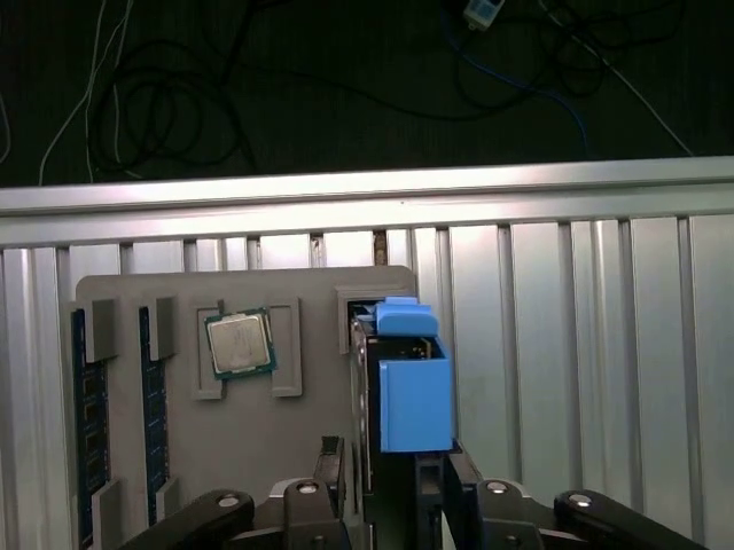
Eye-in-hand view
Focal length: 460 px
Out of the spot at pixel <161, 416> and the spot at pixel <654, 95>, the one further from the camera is the spot at pixel <654, 95>.
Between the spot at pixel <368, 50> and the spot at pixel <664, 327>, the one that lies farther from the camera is the spot at pixel <368, 50>.
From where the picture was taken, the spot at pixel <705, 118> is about 116 centimetres away.
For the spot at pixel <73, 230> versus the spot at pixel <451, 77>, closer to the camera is the spot at pixel <73, 230>.
